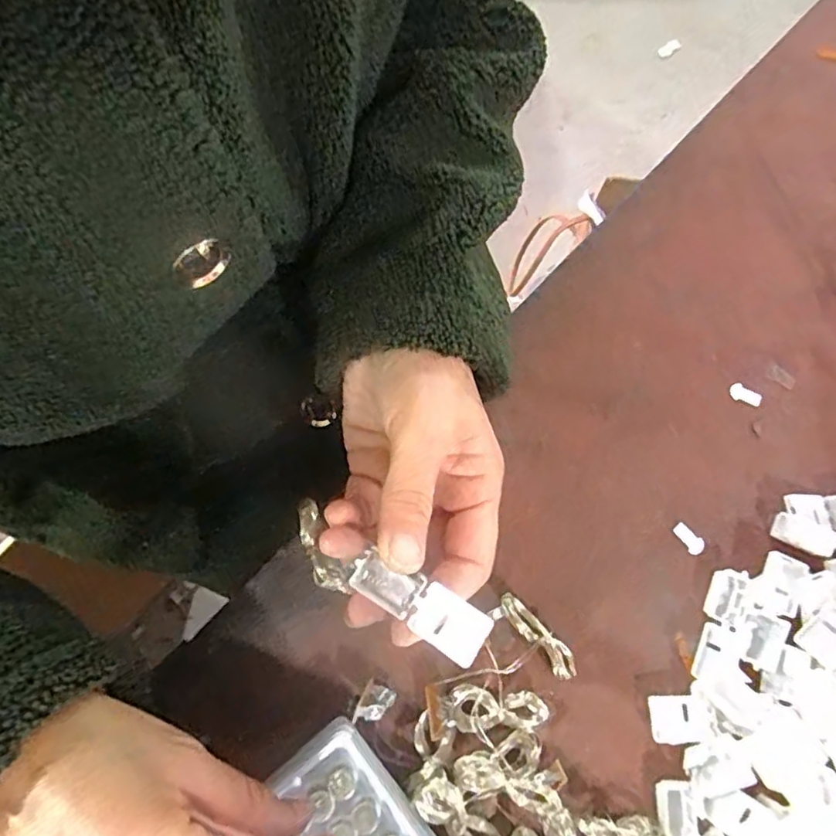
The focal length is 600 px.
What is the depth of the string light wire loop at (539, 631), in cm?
28.8
